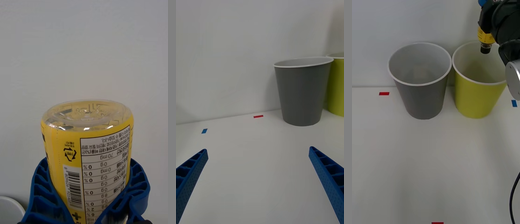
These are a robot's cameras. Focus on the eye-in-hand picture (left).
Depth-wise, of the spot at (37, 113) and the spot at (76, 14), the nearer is the spot at (76, 14).
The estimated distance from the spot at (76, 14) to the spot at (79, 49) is four centimetres.
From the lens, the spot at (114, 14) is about sixteen centimetres away.
